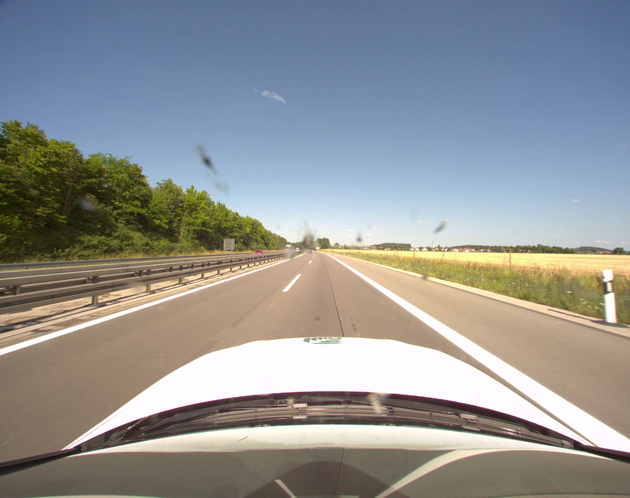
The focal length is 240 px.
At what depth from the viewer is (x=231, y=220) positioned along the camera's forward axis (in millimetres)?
68605

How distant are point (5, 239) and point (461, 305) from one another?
30.2 metres

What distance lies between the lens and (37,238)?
21.0 meters

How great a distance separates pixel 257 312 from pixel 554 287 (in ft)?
26.7

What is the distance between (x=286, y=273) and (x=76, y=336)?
10.7m

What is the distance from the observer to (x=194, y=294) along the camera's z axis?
8365mm

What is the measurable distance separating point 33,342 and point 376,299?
7.21 m

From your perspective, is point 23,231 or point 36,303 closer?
point 36,303

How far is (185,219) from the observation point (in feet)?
150

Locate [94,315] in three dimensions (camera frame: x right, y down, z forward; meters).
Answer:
(-5.52, 1.63, 5.78)

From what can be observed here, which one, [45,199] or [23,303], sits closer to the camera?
[23,303]

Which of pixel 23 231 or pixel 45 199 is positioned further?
pixel 45 199

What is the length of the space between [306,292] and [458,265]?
12277mm

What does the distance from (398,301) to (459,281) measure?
18.5ft

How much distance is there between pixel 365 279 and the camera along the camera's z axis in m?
11.4

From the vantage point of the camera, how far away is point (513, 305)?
592 cm

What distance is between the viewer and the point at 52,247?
21.7 meters

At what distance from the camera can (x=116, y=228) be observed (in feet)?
97.3

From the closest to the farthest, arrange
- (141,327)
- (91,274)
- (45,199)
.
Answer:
(141,327)
(91,274)
(45,199)

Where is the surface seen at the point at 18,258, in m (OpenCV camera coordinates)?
(-24.18, 0.85, 18.96)

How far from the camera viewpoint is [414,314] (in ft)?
17.4

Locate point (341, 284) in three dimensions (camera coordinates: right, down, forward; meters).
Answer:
(0.95, 1.57, 10.16)

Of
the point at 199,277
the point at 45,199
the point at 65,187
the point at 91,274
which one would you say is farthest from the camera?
the point at 65,187
